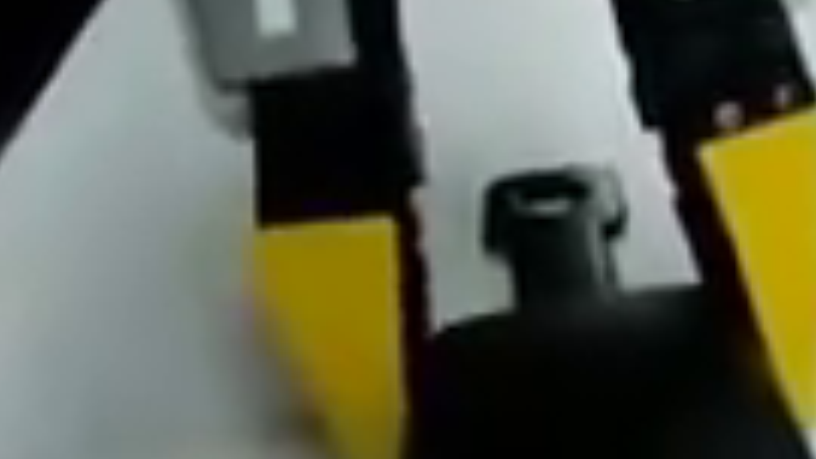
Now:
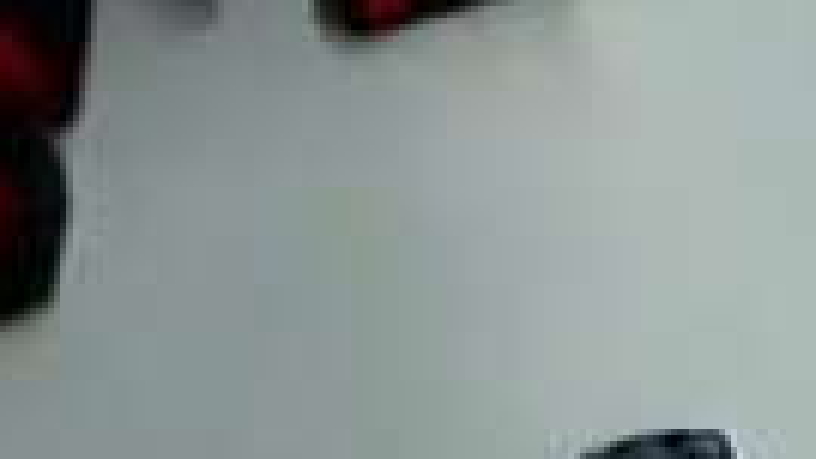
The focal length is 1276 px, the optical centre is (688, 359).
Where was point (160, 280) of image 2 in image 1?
out of view
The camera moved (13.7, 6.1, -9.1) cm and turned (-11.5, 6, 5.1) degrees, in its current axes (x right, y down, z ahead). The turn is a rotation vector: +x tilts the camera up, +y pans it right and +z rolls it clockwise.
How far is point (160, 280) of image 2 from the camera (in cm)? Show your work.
Same point in image 1: out of view, so can't triangulate
Depth by eye ≈ 21.3 cm
